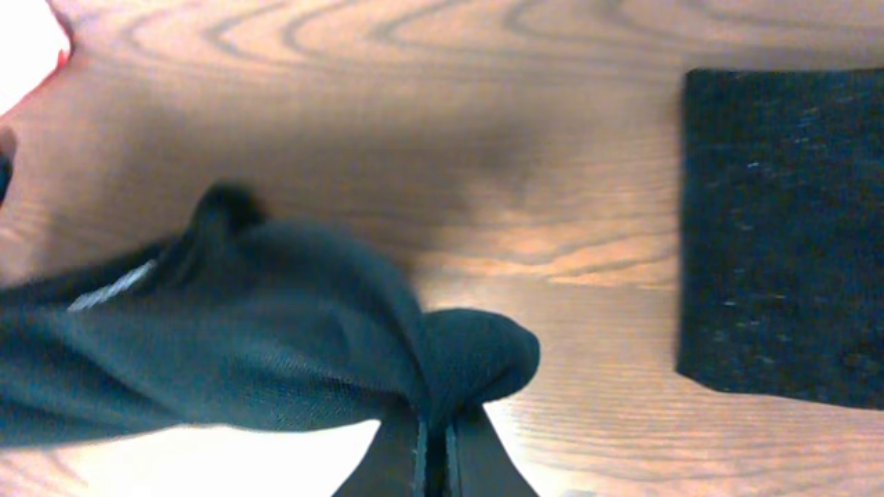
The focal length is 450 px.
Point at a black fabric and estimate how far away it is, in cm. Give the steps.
Location: (783, 129)
Edge pixels: (780, 73), (780, 395)
Size in the image = 395 - 73 = 322 px
True size ≈ 24.9 cm
Depth = focal length × true size / size in the image = 450 × 24.9 / 322 = 34.8 cm
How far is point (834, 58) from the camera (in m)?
0.40
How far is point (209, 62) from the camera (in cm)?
49.9
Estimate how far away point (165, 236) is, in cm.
48.3
